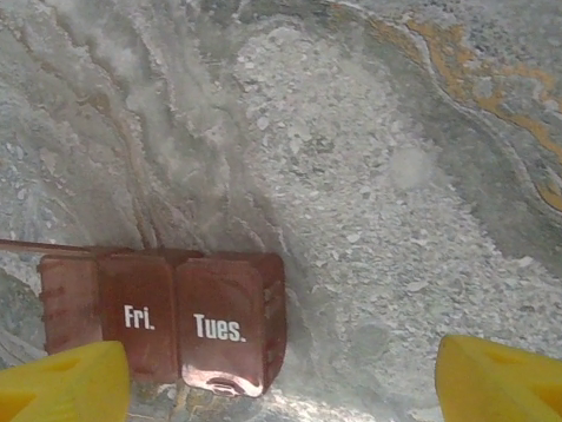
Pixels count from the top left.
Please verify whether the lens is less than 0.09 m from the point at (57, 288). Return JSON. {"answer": false}
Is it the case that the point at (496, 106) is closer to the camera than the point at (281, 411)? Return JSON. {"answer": true}
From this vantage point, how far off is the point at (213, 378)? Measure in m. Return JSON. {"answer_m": 0.139}
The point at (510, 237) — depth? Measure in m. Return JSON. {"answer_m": 0.126}
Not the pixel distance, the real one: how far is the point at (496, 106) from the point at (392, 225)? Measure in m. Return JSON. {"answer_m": 0.043}
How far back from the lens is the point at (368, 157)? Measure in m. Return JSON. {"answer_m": 0.136}
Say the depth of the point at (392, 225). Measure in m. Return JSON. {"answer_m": 0.137}
